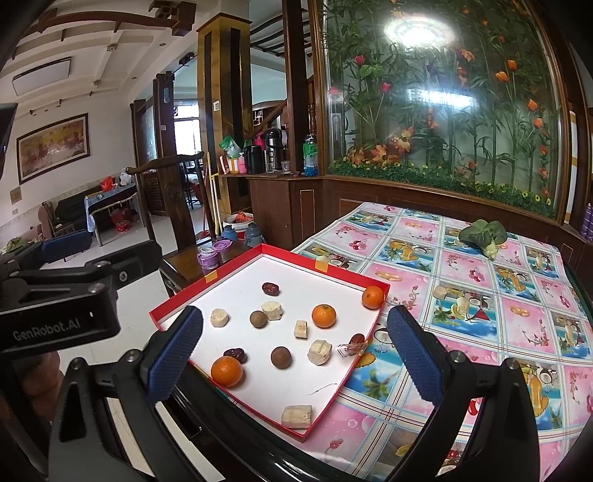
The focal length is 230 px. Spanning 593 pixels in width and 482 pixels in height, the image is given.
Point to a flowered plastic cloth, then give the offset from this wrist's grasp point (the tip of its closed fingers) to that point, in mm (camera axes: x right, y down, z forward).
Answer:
(482, 293), offset (349, 55, 180)

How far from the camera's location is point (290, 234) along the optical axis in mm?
1755

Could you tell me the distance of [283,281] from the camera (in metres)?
0.38

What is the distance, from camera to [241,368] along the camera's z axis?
0.686 ft

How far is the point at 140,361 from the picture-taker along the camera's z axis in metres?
0.06

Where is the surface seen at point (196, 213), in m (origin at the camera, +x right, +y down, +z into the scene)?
(-1.477, -0.465, 3.239)

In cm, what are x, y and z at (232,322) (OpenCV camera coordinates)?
(-8.4, 10.8, 29.4)

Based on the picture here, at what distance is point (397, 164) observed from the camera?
4.286 ft

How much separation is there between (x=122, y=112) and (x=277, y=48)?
334.9 cm

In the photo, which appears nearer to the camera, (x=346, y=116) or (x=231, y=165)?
(x=346, y=116)

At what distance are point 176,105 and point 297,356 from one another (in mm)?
5887

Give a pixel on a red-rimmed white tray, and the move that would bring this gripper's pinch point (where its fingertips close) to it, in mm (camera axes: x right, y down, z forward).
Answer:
[326, 269], offset (55, 6, 257)

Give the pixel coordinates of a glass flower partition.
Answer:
[445,93]

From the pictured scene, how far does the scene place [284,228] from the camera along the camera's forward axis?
5.828 ft

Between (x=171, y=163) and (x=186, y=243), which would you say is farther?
(x=186, y=243)

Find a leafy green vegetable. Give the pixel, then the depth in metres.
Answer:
[482,234], 0.429 metres

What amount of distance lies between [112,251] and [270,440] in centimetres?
324.6

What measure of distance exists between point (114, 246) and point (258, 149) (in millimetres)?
2504

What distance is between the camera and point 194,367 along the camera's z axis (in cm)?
21.9

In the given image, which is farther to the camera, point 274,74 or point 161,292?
point 274,74

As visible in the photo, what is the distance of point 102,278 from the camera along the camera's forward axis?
0.07 meters
